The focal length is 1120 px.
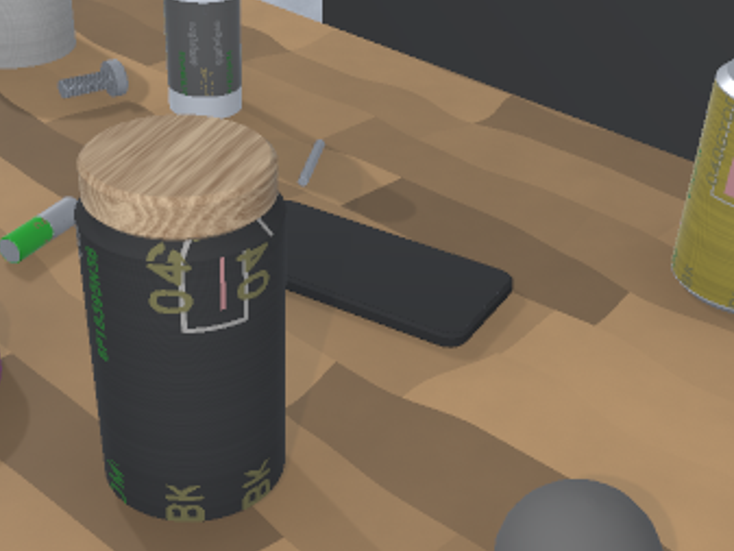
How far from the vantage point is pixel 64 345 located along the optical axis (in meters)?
0.506

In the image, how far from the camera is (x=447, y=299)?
0.538m

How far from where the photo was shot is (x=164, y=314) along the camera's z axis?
0.359m

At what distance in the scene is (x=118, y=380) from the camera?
1.249ft

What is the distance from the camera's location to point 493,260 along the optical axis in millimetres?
587

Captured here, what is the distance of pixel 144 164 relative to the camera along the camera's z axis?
1.180ft

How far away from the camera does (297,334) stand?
0.522 metres

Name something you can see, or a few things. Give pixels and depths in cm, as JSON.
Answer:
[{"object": "phone", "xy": [388, 277], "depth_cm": 55.2}, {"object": "battery", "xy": [38, 231], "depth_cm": 56.7}]
